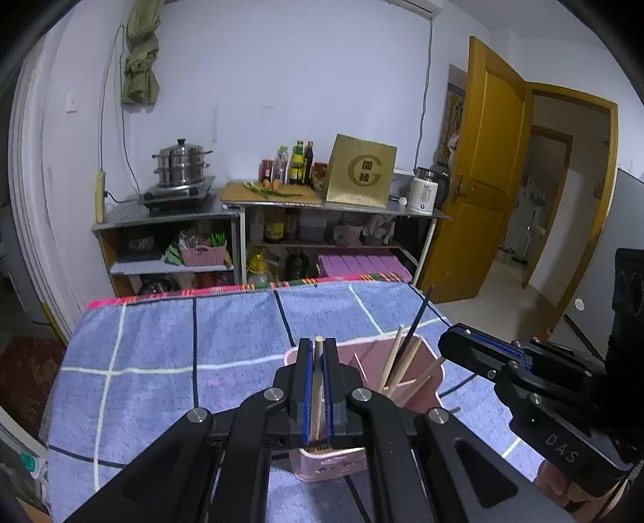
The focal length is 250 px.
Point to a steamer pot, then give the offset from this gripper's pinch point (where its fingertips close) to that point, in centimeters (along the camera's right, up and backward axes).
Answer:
(181, 165), offset (-62.5, 56.3, -77.2)

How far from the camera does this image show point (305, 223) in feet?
4.67

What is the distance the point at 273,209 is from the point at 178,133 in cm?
75.5

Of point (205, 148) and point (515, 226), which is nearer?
point (205, 148)

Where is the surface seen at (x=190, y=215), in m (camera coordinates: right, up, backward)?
(-0.526, 0.269, -0.888)

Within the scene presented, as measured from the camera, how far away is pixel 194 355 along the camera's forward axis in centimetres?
34.2

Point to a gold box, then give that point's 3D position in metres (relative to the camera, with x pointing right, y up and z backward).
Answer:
(360, 171), at (0.180, 0.486, -1.008)

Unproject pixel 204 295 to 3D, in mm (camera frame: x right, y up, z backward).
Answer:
(-222, -26, -441)

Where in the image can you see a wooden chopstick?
(317,386)

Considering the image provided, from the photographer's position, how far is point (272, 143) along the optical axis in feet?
4.07

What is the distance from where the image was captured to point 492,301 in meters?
1.91

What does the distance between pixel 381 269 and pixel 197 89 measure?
153.7cm

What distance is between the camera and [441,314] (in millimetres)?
514

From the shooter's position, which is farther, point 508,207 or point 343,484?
point 508,207

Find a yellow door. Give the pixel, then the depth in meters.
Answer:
(483,169), 1.203 meters

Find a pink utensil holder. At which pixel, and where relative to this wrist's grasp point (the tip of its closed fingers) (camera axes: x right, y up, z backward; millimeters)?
[426,357], offset (113, -45, -104)

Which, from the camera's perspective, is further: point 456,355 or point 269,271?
point 269,271

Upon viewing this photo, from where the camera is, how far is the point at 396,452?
2.05 inches

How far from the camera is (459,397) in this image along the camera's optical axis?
32.3 centimetres

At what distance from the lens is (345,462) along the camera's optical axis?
0.660ft

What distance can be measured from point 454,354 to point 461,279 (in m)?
1.89

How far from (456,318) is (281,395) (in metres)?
1.89
